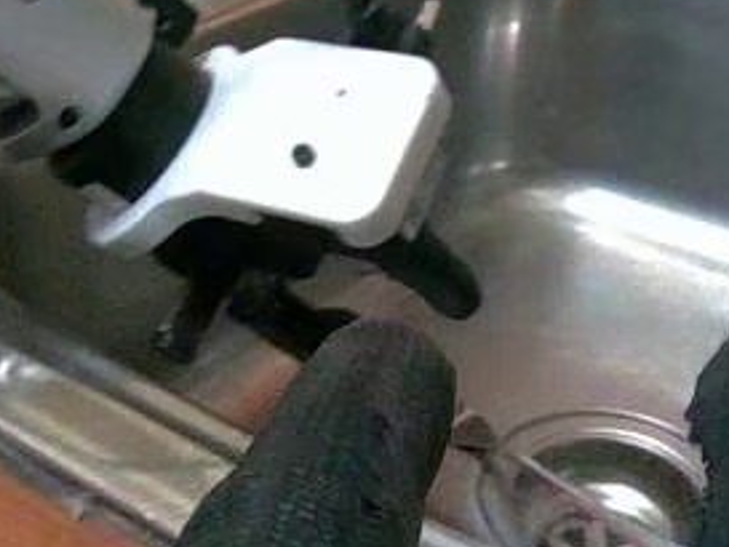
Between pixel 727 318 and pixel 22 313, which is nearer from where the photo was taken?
pixel 22 313

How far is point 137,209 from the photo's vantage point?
0.967ft

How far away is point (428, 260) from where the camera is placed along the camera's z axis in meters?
0.309

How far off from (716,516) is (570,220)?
47.9 cm

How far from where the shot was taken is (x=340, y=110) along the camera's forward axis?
0.871 feet

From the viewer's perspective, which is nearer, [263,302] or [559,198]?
[263,302]

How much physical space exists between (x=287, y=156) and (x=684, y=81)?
315 mm

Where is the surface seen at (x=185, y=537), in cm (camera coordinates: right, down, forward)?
(-1.2, 1.8, 7.4)

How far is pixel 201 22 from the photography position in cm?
41.9

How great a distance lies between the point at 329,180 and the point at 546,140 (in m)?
0.322

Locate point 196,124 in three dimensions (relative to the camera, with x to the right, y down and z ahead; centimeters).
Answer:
(-4.4, -3.9, 29.0)

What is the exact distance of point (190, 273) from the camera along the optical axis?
31.7 cm

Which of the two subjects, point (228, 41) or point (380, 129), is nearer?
point (380, 129)

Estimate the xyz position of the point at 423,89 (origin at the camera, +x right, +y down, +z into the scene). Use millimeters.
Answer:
(14, -44, 258)

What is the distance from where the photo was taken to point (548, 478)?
0.449 metres

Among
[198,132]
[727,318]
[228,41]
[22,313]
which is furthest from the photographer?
[727,318]

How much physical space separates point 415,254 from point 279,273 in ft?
0.137

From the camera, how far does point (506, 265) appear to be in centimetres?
53.9

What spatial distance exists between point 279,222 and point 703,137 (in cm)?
32.2

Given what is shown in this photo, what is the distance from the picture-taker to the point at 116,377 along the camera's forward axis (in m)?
0.231

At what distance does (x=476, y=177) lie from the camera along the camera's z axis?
563 mm

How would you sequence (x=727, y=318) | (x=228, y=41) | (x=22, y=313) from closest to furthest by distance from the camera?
(x=22, y=313)
(x=228, y=41)
(x=727, y=318)

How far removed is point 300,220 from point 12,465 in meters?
0.086
